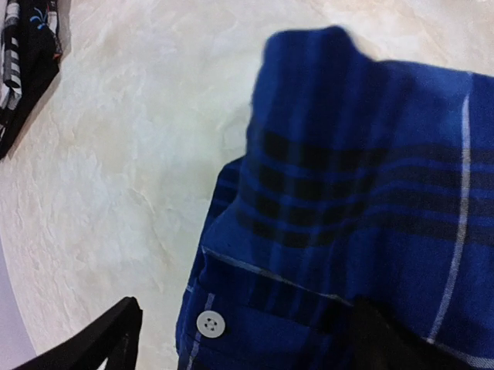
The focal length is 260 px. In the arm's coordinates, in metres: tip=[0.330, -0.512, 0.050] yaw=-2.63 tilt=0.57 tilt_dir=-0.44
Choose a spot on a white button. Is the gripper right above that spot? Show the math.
White button: pixel (210, 320)
Going straight down, the gripper lands at: (251, 309)
Gap right in the image ~ -0.016 m
Gap up in the image ~ -0.006 m
Image right, in the arm's axes = (cos(yaw), sin(yaw)) = (cos(-2.63), sin(-2.63)) = (-0.872, -0.490)
Image up, in the arm's axes = (-sin(yaw), cos(yaw)) = (0.490, -0.872)
Move = gap right * image right + gap up * image up = -0.016 * (-0.872, -0.490) + (-0.006) * (0.490, -0.872) = (0.011, 0.013) m
New position = tip + move = (0.330, -0.512) + (0.011, 0.013) = (0.341, -0.499) m
Distance to move = sqrt(0.011**2 + 0.013**2) = 0.017 m
Lined up (within 0.02 m)? 0.017 < 0.02, so yes
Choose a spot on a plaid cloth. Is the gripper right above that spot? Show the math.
Plaid cloth: pixel (359, 192)
Going straight down, the gripper lands at: (251, 309)
Gap right in the image ~ 0.041 m
Gap up in the image ~ 0.048 m
Image right, in the arm's axes = (cos(yaw), sin(yaw)) = (cos(-2.63), sin(-2.63)) = (-0.872, -0.490)
Image up, in the arm's axes = (-sin(yaw), cos(yaw)) = (0.490, -0.872)
Move = gap right * image right + gap up * image up = 0.041 * (-0.872, -0.490) + 0.048 * (0.490, -0.872) = (-0.012, -0.062) m
New position = tip + move = (0.330, -0.512) + (-0.012, -0.062) = (0.318, -0.574) m
Distance to move = sqrt((-0.012)**2 + (-0.062)**2) = 0.063 m
Lined up (within 0.02 m)? 0.063 >= 0.02, so no
